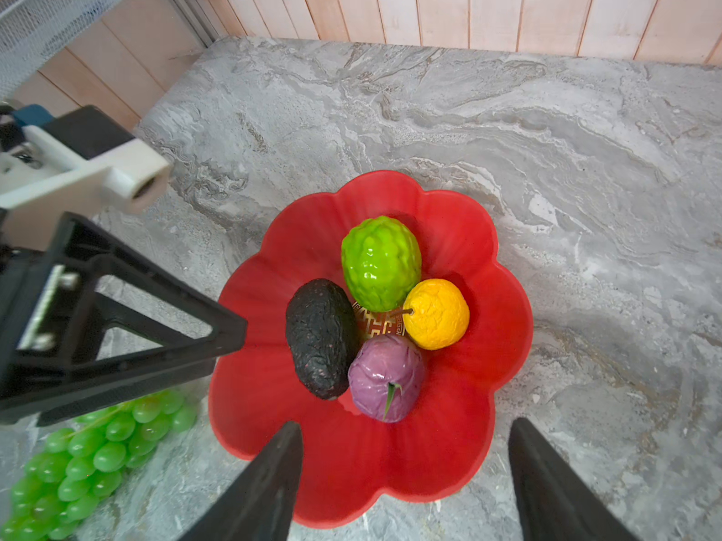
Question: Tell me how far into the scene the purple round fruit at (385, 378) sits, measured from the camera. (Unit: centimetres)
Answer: Looks like 20.4 centimetres.

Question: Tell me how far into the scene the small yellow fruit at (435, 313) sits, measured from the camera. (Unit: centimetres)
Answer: Looks like 22.0 centimetres.

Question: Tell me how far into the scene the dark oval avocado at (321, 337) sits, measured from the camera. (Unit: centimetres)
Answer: Looks like 23.2 centimetres.

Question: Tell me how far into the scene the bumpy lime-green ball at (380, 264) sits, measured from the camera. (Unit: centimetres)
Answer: Looks like 23.1 centimetres.

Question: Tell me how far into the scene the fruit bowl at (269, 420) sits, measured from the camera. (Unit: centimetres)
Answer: Looks like 22.9 centimetres.

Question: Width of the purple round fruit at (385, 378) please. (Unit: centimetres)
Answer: Best guess: 5.2 centimetres.

